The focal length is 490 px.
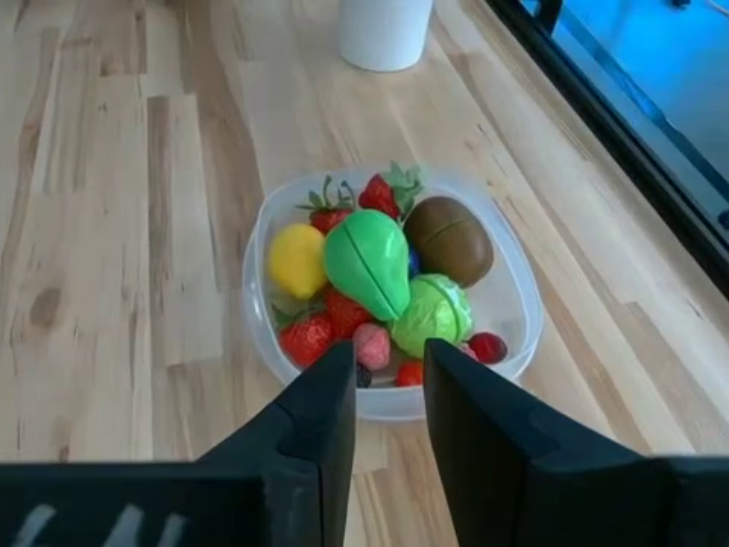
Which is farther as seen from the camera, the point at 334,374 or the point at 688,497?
the point at 334,374

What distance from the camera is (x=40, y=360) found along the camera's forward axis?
0.289 m

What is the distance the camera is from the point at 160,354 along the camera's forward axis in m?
0.300

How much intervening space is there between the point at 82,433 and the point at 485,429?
10.67 inches

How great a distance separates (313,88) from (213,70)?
0.336ft

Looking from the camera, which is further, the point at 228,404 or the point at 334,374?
the point at 228,404

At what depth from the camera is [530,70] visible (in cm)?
54.5

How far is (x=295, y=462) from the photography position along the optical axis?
5.7cm

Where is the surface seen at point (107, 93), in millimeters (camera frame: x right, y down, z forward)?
(-240, -168, 449)

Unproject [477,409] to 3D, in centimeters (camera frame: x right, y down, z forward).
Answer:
(1.6, 2.0, 7.2)

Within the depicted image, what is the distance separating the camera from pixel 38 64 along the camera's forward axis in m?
0.464

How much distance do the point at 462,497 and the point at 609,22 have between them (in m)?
3.336

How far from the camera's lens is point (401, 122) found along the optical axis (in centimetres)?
46.6

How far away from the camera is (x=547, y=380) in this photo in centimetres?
31.9

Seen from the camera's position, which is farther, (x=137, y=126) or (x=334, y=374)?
(x=137, y=126)

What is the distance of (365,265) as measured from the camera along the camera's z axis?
0.279m

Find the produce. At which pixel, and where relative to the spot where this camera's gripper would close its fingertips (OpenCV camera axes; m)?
(365, 266), offset (-0.007, -0.023, 0.170)

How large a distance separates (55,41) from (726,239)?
25.32 inches
